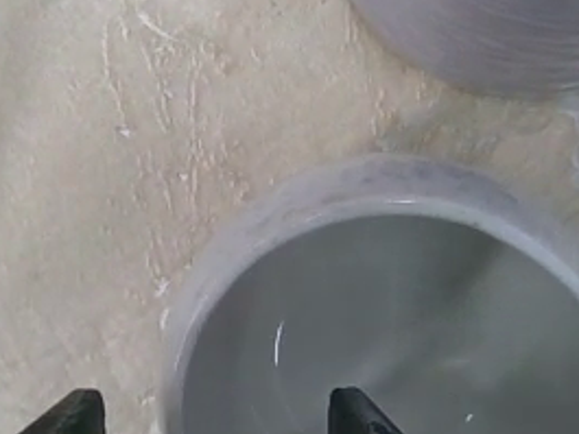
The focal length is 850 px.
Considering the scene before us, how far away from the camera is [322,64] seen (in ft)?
0.746

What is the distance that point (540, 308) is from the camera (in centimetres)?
15.2

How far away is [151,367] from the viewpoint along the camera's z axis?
0.231 metres

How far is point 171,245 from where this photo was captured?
9.06 inches

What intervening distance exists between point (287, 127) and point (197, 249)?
4.1cm

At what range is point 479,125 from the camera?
224mm

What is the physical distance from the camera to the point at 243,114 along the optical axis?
0.229 m

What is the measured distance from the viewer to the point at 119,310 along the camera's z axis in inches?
9.10

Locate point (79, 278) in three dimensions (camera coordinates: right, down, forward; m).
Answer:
(-0.058, 0.017, 0.232)

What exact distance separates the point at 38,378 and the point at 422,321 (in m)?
0.114

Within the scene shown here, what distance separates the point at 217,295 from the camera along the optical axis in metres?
0.141

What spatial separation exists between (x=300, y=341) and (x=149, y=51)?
9.7 centimetres

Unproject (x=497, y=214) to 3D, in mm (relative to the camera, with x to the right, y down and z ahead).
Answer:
(34, 0, 141)

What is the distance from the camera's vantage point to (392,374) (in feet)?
0.603

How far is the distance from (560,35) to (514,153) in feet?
0.200

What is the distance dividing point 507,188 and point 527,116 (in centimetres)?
2.1

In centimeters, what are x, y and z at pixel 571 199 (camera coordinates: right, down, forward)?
(7.3, -0.4, 22.3)

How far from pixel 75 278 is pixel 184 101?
0.187 ft
